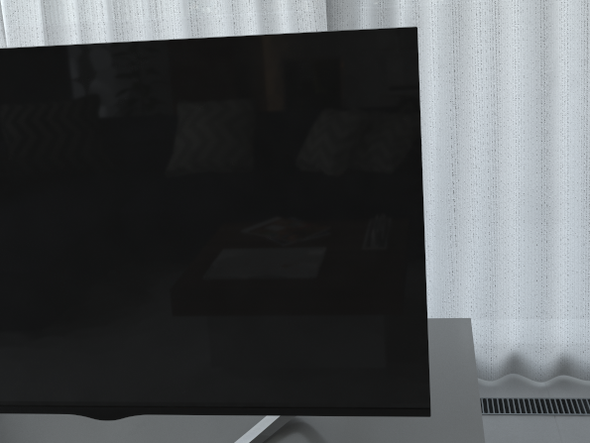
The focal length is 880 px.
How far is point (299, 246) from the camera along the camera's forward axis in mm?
1556

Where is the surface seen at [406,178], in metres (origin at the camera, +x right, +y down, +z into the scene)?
(0.19, -0.07, 1.49)

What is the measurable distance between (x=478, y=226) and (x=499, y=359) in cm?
46

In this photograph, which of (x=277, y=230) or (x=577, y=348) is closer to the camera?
(x=277, y=230)

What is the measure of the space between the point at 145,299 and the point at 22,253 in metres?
0.25

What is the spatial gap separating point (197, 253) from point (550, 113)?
59.8 inches

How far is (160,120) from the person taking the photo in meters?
1.53

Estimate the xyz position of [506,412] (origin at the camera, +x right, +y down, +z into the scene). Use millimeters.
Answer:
(690, 623, 2885)

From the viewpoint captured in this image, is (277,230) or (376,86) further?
(277,230)

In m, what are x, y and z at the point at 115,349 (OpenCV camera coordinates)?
(-0.34, 0.24, 1.67)

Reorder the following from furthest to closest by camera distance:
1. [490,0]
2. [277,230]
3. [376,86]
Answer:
[490,0] > [277,230] > [376,86]

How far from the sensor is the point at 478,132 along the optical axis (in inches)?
110

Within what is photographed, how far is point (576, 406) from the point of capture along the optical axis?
2813mm

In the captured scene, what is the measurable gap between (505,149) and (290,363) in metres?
1.43

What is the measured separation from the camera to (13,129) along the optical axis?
1575 mm

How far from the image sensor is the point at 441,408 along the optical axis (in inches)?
71.2

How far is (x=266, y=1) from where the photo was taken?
2737mm

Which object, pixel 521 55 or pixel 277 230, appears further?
pixel 521 55

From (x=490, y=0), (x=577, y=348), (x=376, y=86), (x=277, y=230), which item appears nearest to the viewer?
(x=376, y=86)

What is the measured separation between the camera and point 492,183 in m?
2.80

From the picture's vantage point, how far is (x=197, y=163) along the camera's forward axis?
1541 mm

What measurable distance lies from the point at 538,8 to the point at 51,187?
65.1 inches

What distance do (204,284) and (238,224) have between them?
5.2 inches
